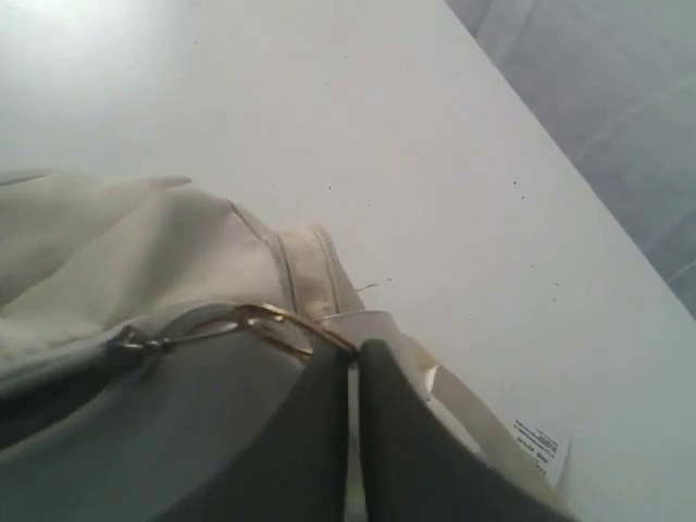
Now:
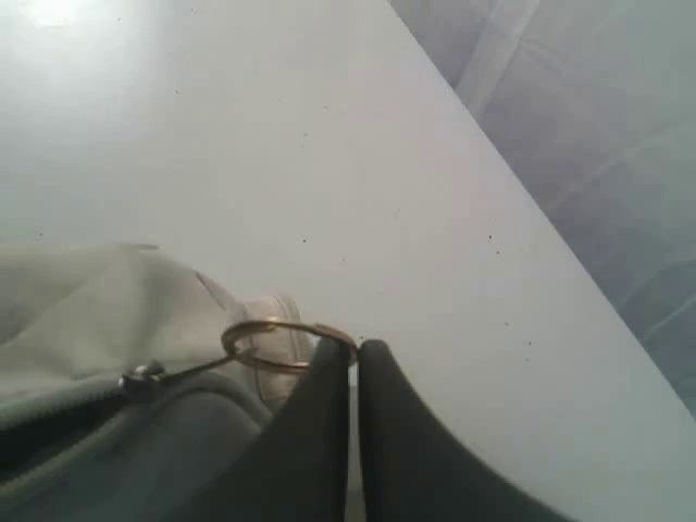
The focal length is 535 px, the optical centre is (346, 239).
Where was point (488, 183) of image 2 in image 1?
[513, 131]
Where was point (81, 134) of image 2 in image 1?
[103, 85]
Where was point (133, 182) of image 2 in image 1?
[158, 132]
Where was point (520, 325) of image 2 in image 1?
[546, 270]
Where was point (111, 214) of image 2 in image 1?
[138, 164]
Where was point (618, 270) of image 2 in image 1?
[644, 217]
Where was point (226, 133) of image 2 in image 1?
[247, 83]
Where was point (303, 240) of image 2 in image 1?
[329, 189]
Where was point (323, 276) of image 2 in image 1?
[349, 224]
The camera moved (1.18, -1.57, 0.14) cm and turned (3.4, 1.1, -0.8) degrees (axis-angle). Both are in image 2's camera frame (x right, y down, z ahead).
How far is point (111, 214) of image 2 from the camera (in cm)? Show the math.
In image 1: (138, 164)
Lens distortion: small
Without the rotation = (138, 164) rotated by (-3.4, -1.1, 0.8) degrees = (128, 193)
Parallax in y = 193 - 214 = -21 px
Pixels from centre = 193 - 239 = -46 px
Depth = (focal length · move down - pixels from centre · move ahead) / parallax = (535 · (-1.57) - (-46) · 0.14) / (-21) = (-839.95 - (-6.44)) / (-21) = -833.51 / (-21) = 39.7 cm
